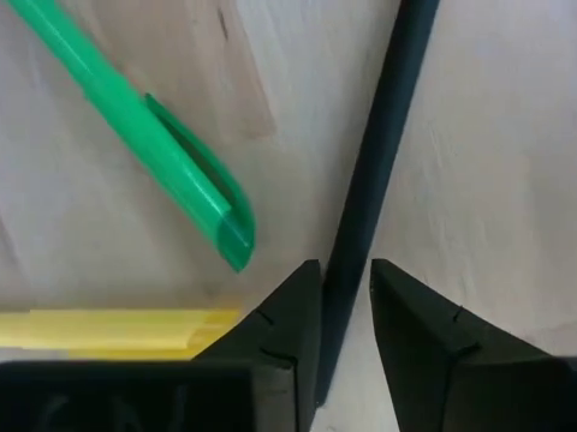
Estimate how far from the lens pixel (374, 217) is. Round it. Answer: 4 inches
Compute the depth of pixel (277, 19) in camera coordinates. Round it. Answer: 4 inches
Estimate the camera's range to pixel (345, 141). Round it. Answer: 4 inches
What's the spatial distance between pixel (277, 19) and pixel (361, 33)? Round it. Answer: 1 inch
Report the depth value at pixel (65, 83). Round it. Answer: 5 inches
